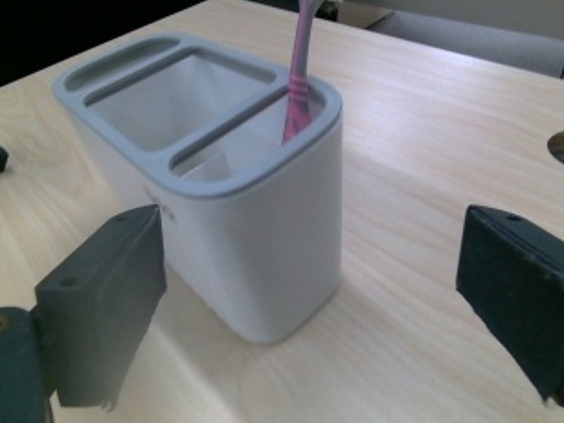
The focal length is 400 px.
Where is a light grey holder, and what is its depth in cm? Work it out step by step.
Pixel: (173, 102)
Edges: (153, 36), (331, 292)
Size in the image = √((331 - 153)² + (292 - 36)²) = 312 px
Actual size ≈ 17.5 cm
Distance = focal length · actual size / size in the image = 400 · 17.5 / 312 = 22.4 cm
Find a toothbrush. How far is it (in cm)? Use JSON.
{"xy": [298, 87], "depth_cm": 15.9}
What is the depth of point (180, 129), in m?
0.257
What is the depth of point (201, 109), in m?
0.250
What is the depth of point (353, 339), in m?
0.201
